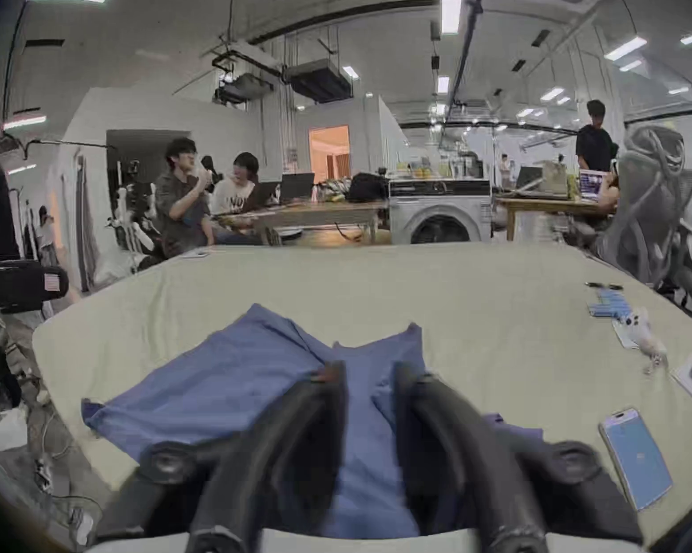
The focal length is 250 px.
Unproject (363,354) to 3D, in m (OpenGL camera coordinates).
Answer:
(0.027, -0.129, -0.401)

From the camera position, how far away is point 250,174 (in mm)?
2032

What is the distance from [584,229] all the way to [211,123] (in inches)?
247.81

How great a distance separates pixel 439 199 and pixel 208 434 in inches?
54.66

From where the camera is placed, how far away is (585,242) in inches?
35.15

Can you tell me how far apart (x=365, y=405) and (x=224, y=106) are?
6570 mm

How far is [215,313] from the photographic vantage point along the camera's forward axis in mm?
595

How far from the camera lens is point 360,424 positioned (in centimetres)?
28.0

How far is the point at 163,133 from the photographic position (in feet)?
11.371

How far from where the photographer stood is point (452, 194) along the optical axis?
1248 millimetres

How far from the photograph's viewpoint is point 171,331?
0.507 metres

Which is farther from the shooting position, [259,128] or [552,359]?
[259,128]

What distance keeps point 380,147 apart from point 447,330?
6.333 metres

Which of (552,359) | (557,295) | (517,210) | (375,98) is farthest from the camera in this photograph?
(375,98)

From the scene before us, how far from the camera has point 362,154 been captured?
5.884 meters

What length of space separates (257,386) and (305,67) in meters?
5.847

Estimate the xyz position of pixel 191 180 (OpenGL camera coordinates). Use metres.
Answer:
(-1.165, 0.684, -1.574)

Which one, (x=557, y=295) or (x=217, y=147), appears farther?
(x=217, y=147)

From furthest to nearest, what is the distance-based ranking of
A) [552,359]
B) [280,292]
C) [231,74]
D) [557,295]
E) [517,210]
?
[231,74]
[517,210]
[280,292]
[557,295]
[552,359]

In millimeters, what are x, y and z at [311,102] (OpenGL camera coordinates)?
(-978, 4465, -5460)

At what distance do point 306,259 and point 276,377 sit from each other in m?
0.662

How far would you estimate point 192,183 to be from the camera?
1592mm

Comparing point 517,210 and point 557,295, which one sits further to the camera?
point 517,210
